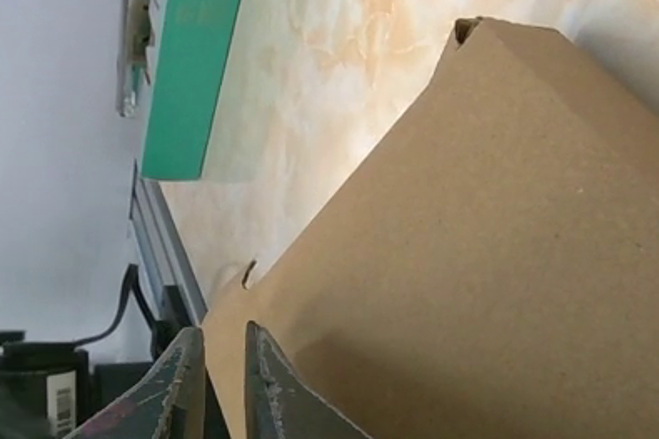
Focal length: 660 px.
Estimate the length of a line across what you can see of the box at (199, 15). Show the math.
Real span ~ 5.0 cm
Endpoints: (149, 8), (234, 21)
Span in the image = sqrt((234 - 149)**2 + (21 - 8)**2) = 86 px
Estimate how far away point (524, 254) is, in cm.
10.3
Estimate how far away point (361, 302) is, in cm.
12.9
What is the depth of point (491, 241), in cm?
10.8
